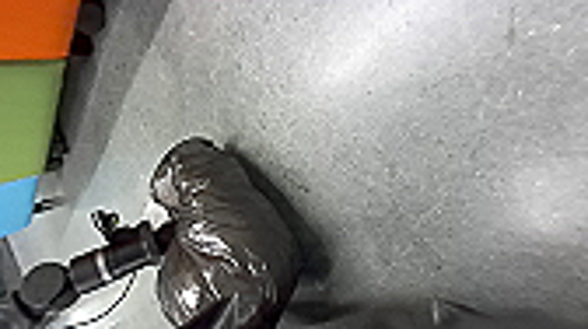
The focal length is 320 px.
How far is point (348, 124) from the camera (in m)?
0.43
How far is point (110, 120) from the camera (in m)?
0.88
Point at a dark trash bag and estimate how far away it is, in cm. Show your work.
Location: (229, 274)
Edges: (176, 234), (288, 234)
Apparent span = 288 − 176 = 112 px
Physical span ≈ 15.6 cm
Distance = focal length × physical span ÷ apparent span = 320 × 15.6 ÷ 112 = 44.6 cm
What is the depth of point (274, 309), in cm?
42.2
